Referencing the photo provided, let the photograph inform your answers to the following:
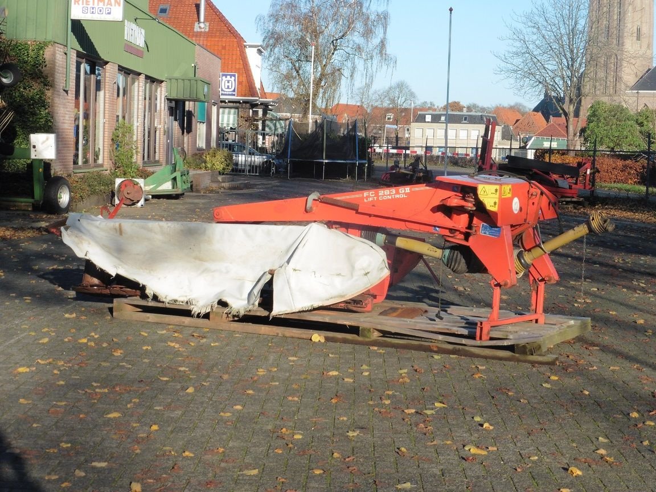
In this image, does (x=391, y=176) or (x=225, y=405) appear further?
(x=391, y=176)

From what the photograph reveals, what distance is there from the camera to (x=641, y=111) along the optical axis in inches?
2571

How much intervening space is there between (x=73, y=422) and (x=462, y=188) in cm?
403

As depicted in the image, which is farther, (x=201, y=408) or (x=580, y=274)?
(x=580, y=274)

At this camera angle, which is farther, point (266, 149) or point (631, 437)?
point (266, 149)

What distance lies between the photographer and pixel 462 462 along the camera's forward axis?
201 inches

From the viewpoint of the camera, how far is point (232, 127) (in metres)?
52.2

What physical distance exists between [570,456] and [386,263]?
117 inches

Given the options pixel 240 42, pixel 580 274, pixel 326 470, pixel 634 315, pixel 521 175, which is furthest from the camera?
pixel 240 42

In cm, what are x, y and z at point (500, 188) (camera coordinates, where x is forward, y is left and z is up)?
(737, -151, 50)

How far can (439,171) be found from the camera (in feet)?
170

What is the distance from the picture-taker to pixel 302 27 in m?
53.1

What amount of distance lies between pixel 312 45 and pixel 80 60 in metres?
32.8

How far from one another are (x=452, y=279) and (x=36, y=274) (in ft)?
18.7

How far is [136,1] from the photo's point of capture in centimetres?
2559

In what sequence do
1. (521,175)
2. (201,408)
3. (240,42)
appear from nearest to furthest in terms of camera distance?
(201,408) < (521,175) < (240,42)

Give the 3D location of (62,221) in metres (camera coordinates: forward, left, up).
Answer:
(8.89, 2.81, 0.26)

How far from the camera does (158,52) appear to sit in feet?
93.5

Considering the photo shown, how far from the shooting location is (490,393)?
6.53 m

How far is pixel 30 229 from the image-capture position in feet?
48.5

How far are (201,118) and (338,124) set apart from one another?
687 centimetres

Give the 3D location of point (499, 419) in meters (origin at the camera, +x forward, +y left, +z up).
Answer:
(5.93, -1.21, -1.23)

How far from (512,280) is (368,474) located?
311 centimetres
